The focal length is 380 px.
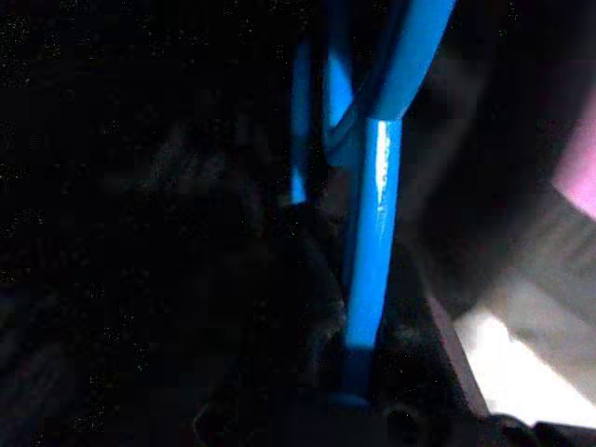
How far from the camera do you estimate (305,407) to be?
75mm

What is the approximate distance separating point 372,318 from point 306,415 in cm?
2.5

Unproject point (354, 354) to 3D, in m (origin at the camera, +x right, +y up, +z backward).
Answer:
(0.010, -0.024, -0.066)

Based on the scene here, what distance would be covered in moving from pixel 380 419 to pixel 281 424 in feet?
0.06

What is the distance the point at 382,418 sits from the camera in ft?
0.24

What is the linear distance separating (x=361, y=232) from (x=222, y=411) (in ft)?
0.17

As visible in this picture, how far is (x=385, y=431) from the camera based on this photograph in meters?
0.07

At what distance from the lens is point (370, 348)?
6.5cm

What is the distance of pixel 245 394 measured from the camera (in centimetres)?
8.1

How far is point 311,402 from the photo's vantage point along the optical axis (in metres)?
0.07

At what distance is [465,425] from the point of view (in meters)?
0.07

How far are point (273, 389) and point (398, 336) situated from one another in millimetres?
32

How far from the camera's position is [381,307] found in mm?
65

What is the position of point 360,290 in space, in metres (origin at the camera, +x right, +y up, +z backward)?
(0.011, -0.012, -0.064)

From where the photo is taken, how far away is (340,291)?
0.07 m

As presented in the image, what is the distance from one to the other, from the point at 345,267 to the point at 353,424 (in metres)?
0.03

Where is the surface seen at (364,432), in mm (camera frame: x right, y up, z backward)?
(13, -41, -70)
